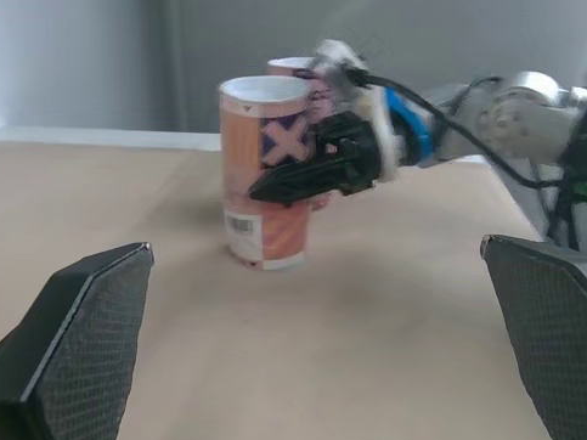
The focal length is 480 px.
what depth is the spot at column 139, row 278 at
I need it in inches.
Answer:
3.6
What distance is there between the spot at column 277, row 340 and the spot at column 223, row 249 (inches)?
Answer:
5.6
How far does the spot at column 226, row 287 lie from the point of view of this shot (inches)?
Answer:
14.9
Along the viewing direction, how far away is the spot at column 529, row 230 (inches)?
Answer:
18.2
